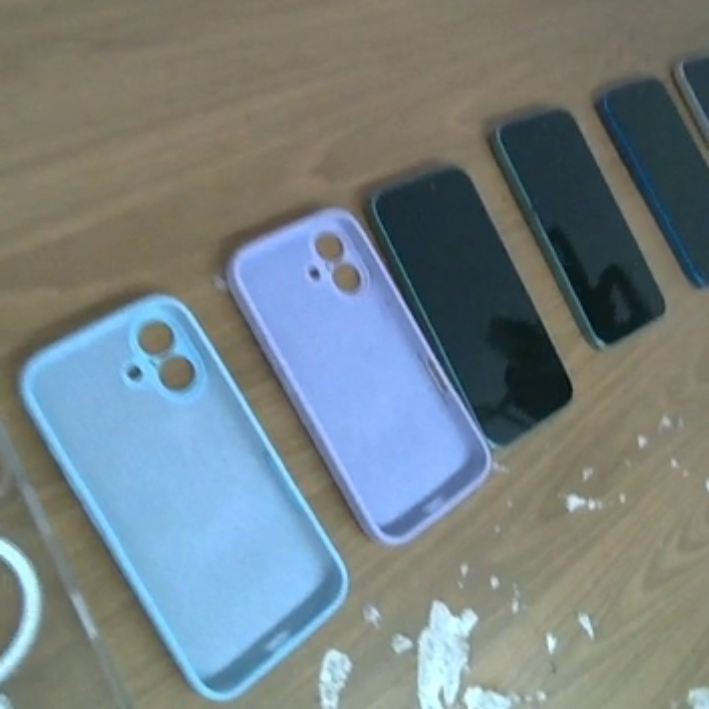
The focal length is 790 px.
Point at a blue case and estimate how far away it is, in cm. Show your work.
Position in the image: (191, 485)
Edge pixels: (88, 327), (286, 655)
Span in pixels = √((286 − 88)² + (655 − 327)²) = 383 px
Actual span ≈ 15.2 cm
Depth = focal length × actual span ÷ span in pixels = 790 × 15.2 ÷ 383 = 31.4 cm
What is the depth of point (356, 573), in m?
0.345
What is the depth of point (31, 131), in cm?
34.2
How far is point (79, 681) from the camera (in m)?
0.283
